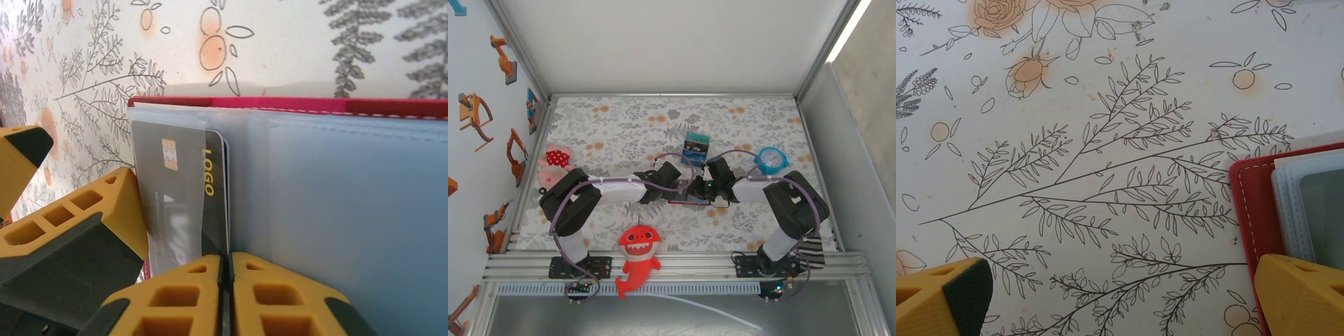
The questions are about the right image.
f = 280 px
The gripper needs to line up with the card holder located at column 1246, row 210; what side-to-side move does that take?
Roughly 4.5cm right for the card holder located at column 1246, row 210.
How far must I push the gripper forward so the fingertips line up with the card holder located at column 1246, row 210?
About 1.5cm, forward only.
